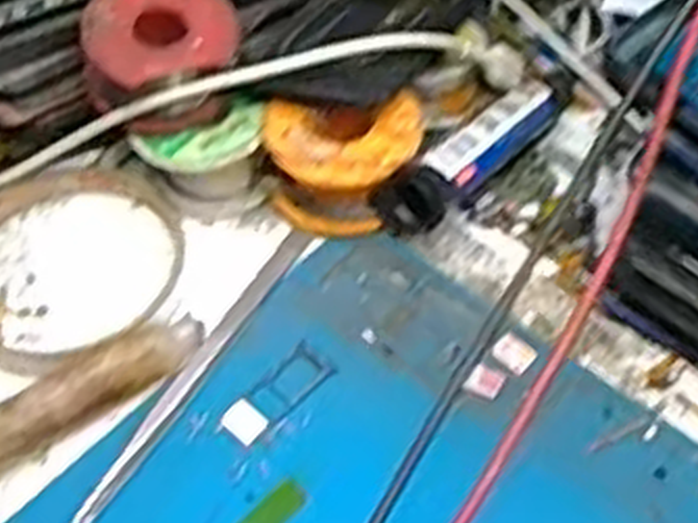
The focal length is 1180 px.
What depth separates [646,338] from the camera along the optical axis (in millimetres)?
384

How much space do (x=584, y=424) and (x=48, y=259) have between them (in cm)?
19.2

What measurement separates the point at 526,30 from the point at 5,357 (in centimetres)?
24.1

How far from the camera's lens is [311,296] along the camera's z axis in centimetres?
39.7

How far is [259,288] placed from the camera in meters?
0.40

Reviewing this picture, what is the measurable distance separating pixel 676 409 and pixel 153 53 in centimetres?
20.2

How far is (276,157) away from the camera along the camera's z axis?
1.308ft

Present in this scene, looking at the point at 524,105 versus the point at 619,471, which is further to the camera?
the point at 524,105

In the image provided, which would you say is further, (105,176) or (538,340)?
(105,176)

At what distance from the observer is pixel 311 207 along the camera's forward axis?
0.41 metres

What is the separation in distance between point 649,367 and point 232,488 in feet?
0.44

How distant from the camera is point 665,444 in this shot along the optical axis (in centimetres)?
35.7

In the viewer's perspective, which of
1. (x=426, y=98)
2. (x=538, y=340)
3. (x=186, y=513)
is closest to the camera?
(x=186, y=513)

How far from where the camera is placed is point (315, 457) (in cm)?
36.0

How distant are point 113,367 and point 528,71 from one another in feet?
0.62

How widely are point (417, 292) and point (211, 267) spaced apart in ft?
0.23

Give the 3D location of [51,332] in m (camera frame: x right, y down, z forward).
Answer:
(-0.100, 0.024, 0.395)

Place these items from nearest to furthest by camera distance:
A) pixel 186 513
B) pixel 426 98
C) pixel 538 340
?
pixel 186 513 → pixel 538 340 → pixel 426 98

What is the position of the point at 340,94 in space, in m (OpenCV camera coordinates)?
(-0.003, -0.057, 0.399)

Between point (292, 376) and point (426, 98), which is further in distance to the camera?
point (426, 98)

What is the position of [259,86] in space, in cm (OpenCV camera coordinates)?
(-3.0, -5.9, 39.3)

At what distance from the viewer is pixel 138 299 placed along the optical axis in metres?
0.40

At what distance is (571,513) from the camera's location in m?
0.34
